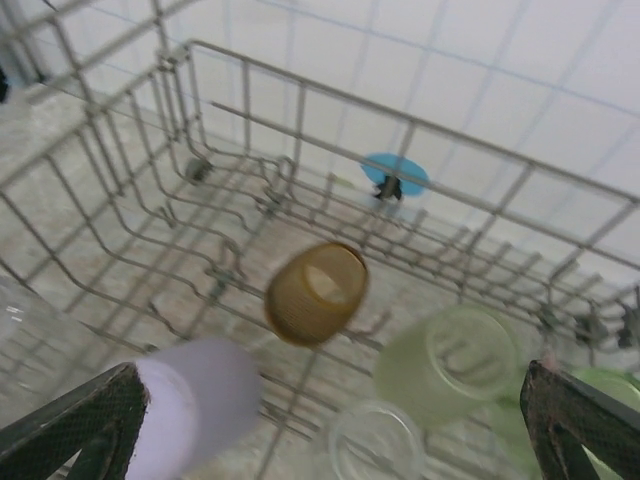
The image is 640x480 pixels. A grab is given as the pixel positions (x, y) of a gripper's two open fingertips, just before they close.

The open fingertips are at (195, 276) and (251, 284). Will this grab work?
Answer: Yes

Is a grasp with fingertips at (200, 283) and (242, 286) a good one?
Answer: Yes

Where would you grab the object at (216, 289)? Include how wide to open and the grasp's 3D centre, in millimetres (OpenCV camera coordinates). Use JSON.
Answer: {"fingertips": [[186, 297], [246, 284]], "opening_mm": 59, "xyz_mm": [-106, 50, 388]}

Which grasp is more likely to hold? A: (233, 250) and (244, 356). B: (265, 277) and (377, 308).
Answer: B

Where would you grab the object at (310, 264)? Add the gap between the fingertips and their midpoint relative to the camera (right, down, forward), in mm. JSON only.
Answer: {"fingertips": [[261, 286], [380, 282]], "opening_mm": 89, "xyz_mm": [-1, 32, 290]}

